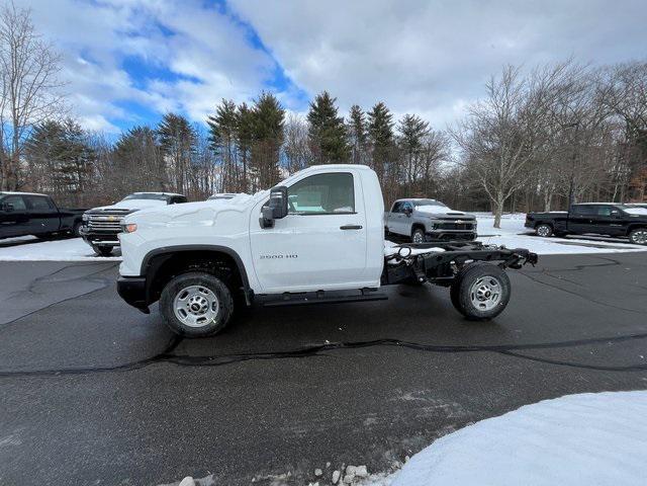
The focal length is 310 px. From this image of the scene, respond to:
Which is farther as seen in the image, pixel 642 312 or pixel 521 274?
pixel 521 274

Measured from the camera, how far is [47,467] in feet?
6.89

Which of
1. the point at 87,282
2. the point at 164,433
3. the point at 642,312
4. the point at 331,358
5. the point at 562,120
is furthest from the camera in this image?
the point at 562,120

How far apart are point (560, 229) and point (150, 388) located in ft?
64.0

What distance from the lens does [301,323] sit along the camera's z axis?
182 inches

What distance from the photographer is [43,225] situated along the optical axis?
12352 mm

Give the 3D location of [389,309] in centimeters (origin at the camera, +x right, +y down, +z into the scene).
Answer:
(111, 111, 524)

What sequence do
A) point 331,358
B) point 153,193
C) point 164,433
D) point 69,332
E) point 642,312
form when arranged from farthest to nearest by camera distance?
point 153,193
point 642,312
point 69,332
point 331,358
point 164,433

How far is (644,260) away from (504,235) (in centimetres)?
707

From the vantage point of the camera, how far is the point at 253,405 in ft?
9.01

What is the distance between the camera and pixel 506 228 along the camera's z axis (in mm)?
21125

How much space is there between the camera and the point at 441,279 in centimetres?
497

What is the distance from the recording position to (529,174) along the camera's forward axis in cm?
2017

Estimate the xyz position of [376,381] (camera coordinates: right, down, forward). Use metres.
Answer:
(0.53, 1.38, 3.12)

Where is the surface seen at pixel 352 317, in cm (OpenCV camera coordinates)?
(45, 116, 485)

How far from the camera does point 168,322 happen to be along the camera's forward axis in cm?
397

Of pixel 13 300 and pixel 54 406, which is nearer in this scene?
pixel 54 406

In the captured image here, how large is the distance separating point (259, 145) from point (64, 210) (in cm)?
1990

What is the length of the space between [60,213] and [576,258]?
19.6 metres

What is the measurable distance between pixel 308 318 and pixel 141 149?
119 feet

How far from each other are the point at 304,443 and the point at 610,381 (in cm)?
312

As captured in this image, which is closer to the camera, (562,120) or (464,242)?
(464,242)

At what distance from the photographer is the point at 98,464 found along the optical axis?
2125 millimetres
